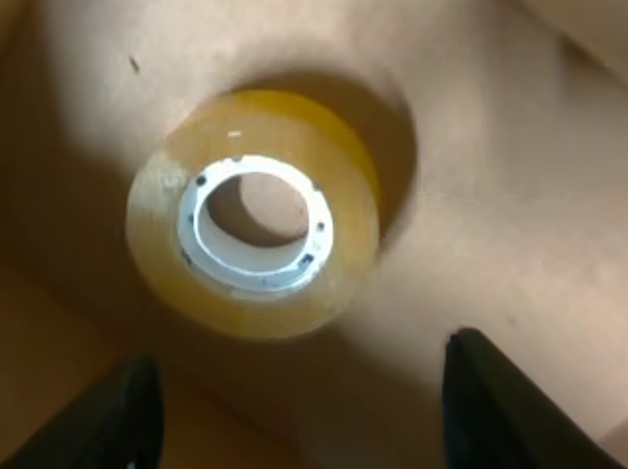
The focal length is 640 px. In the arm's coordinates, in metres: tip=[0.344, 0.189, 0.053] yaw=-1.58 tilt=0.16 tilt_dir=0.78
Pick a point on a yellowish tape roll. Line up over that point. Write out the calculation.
Yellowish tape roll: at (251, 215)
Where the gripper would land: (312, 252)
Error right in the image: about -0.017 m
Error up in the image: about 0.002 m
Image right, in the arm's axes = (cos(yaw), sin(yaw)) = (cos(-1.58), sin(-1.58)) = (-0.009, -1.000)
Image up, in the arm's axes = (-sin(yaw), cos(yaw)) = (1.000, -0.009)
Move = error right * image right + error up * image up = -0.017 * (-0.009, -1.000) + 0.002 * (1.000, -0.009) = (0.002, 0.017) m
Target = tip + move = (0.344, 0.189) + (0.002, 0.017) = (0.346, 0.206) m
Length of the move = sqrt(0.002^2 + 0.017^2) = 0.017 m
Lined up before moving (within 0.02 m)? 0.017 < 0.02, so yes
